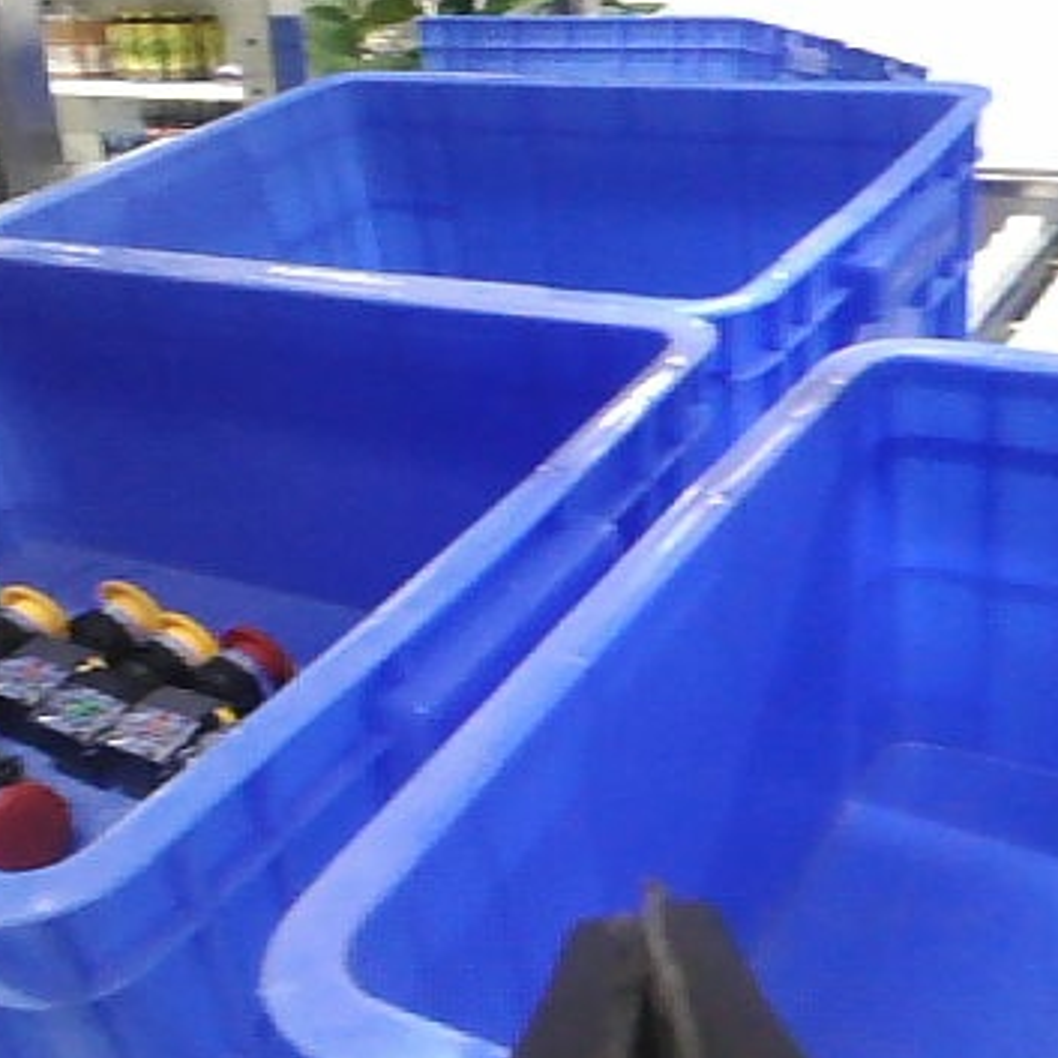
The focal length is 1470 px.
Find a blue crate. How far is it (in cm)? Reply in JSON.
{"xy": [741, 217], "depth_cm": 84.1}
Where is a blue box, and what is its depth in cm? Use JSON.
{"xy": [382, 472], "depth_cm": 62.3}
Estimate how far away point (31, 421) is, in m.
0.719
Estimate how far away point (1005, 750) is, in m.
0.544
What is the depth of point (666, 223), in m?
0.867
